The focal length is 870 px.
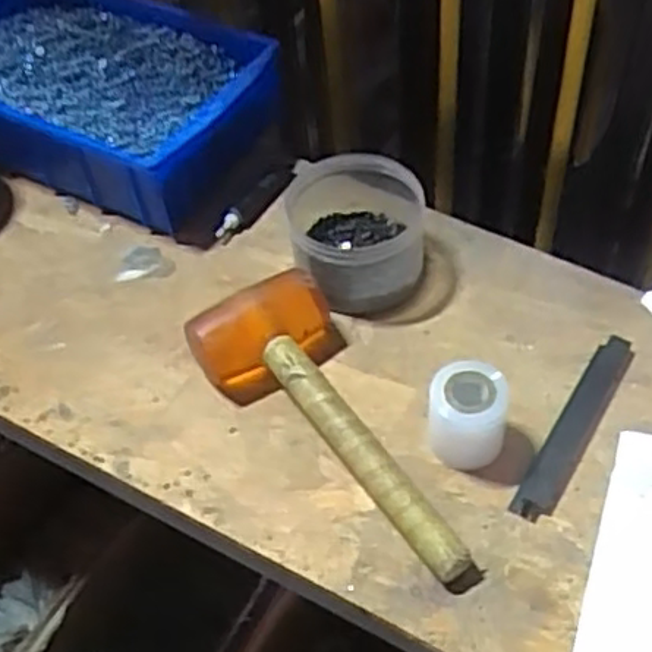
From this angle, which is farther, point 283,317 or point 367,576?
point 283,317

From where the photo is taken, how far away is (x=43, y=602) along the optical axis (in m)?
1.249

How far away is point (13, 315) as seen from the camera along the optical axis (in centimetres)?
80.5

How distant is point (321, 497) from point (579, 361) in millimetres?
242

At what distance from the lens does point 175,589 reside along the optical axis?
1318 mm

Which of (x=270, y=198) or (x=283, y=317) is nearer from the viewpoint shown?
(x=283, y=317)

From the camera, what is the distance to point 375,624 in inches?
23.23

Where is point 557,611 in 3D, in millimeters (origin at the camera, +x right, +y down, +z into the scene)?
(161, 198, 571)

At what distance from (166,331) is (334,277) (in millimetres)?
153

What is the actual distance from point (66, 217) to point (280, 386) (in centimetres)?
31.1

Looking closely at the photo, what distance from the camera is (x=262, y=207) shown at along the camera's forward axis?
863 millimetres

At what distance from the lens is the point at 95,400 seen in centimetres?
72.9

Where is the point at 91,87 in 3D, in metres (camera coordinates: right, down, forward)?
(-0.223, -0.225, 0.916)

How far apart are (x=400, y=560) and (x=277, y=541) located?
0.302ft

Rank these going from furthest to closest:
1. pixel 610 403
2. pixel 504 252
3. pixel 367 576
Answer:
pixel 504 252 → pixel 610 403 → pixel 367 576

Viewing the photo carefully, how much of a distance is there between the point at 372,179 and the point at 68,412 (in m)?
0.332

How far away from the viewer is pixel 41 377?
0.754 meters

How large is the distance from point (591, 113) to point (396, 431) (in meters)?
0.699

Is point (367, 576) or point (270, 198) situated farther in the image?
point (270, 198)

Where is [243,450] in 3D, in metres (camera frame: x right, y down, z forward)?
(-0.064, 0.099, 0.686)

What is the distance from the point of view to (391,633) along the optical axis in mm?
583

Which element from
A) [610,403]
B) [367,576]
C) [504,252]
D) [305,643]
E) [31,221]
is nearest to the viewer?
[367,576]

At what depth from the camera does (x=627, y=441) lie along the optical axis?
647 mm
